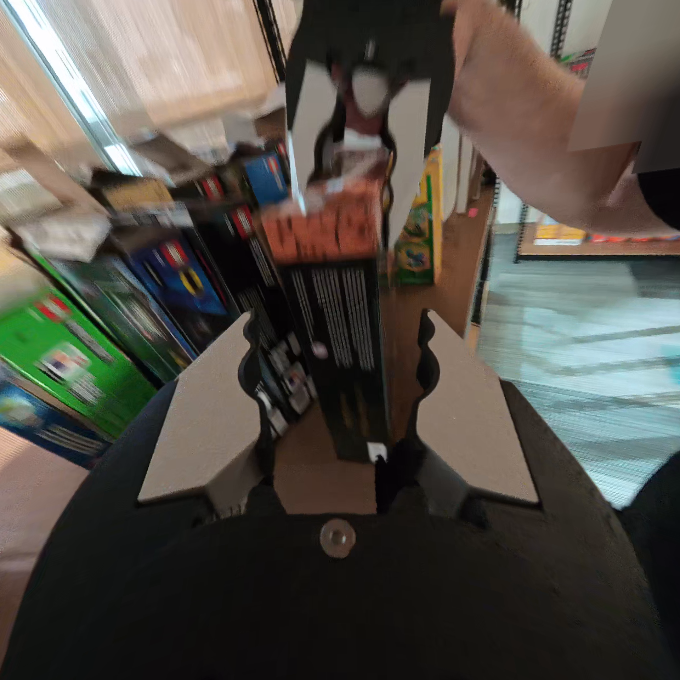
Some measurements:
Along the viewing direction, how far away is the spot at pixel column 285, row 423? 14.3 inches.
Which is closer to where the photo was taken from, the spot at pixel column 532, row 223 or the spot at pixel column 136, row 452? The spot at pixel column 136, row 452.
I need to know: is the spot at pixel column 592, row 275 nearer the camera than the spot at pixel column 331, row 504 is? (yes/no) No.
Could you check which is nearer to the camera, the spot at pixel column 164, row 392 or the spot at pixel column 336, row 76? The spot at pixel column 164, row 392.
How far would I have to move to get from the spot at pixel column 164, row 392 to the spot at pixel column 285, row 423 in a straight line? 11.5 inches.
